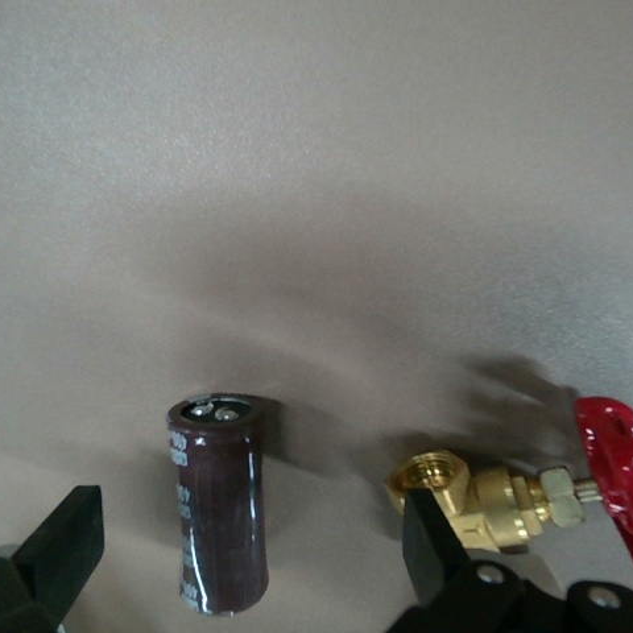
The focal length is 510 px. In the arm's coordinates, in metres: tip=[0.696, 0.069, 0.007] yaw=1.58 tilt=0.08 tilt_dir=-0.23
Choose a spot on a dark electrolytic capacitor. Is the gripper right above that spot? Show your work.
Dark electrolytic capacitor: at (215, 429)
Where the gripper would land: (253, 515)
Offset right in the picture ≈ -0.008 m
Offset up in the picture ≈ 0.034 m
Picture right, in the arm's axes = (cos(yaw), sin(yaw)) = (cos(1.58), sin(1.58)) = (-0.009, 1.000)
Picture up, in the arm's axes = (-sin(yaw), cos(yaw)) = (-1.000, -0.009)
Move = offset right × picture right + offset up × picture up = -0.008 × (-0.009, 1.000) + 0.034 × (-1.000, -0.009) = (-0.034, -0.008) m
Target = tip + move = (0.696, 0.069) + (-0.034, -0.008) = (0.662, 0.061) m
Distance to move = √((-0.034)² + (-0.008)²) = 0.035 m
Lined up (within 0.02 m)? 0.035 ≥ 0.02, so no
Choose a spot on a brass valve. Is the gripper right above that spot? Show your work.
Brass valve: at (496, 508)
Where the gripper would land: (253, 515)
Offset right in the picture ≈ 0.073 m
Offset up in the picture ≈ 0.008 m
Picture right, in the arm's axes = (cos(yaw), sin(yaw)) = (cos(1.58), sin(1.58)) = (-0.009, 1.000)
Picture up, in the arm's axes = (-sin(yaw), cos(yaw)) = (-1.000, -0.009)
Move = offset right × picture right + offset up × picture up = 0.073 × (-0.009, 1.000) + 0.008 × (-1.000, -0.009) = (-0.009, 0.073) m
Target = tip + move = (0.696, 0.069) + (-0.009, 0.073) = (0.687, 0.142) m
Distance to move = √((-0.009)² + 0.073²) = 0.074 m
Lined up (within 0.02 m)? 0.074 ≥ 0.02, so no
